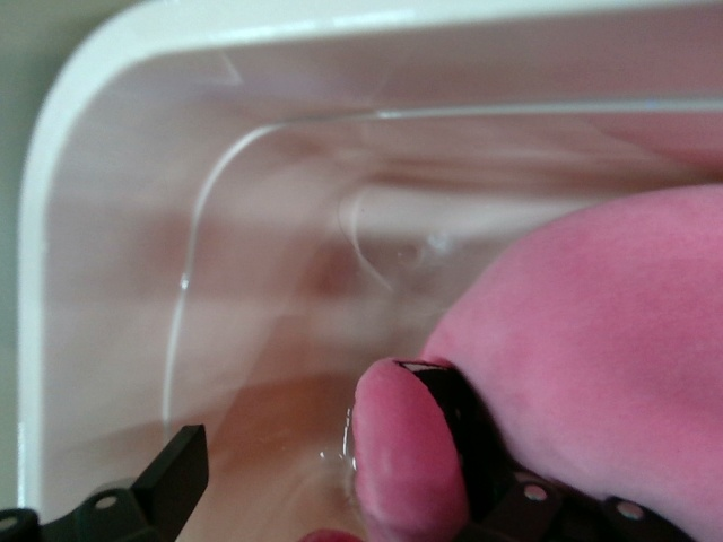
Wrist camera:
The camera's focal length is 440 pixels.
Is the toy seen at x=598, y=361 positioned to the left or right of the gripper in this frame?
right
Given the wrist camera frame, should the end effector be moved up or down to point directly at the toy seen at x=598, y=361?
up
